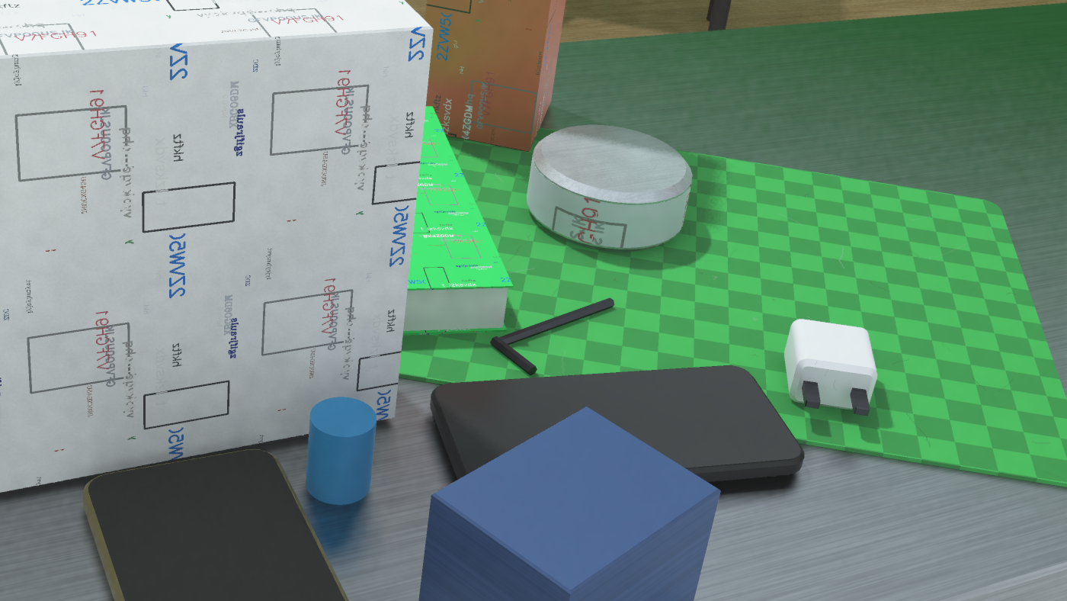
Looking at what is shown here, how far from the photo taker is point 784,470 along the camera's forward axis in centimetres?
64.4

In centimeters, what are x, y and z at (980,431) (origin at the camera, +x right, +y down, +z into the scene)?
(20.3, 5.9, 69.5)

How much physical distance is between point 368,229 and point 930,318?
32.6 centimetres

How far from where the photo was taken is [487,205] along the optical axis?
817 mm

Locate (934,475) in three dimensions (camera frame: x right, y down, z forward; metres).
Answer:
(0.174, 0.076, 0.665)

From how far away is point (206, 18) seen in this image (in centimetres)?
53.4

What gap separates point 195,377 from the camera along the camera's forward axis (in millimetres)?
588

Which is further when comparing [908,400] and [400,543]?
[908,400]

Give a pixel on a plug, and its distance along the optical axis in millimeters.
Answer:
(830, 365), 683 millimeters

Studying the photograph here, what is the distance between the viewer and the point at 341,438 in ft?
1.906

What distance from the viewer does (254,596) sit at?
53.8 centimetres

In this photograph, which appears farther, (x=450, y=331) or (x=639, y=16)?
(x=639, y=16)

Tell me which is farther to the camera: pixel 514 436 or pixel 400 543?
pixel 514 436

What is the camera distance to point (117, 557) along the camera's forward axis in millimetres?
546

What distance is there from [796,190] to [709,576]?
34.6 cm

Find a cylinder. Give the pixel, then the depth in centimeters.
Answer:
(340, 450), 58.4 centimeters

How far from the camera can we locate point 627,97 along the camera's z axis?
0.965 m

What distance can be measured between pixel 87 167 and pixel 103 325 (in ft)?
0.214

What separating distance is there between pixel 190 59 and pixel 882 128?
570 millimetres
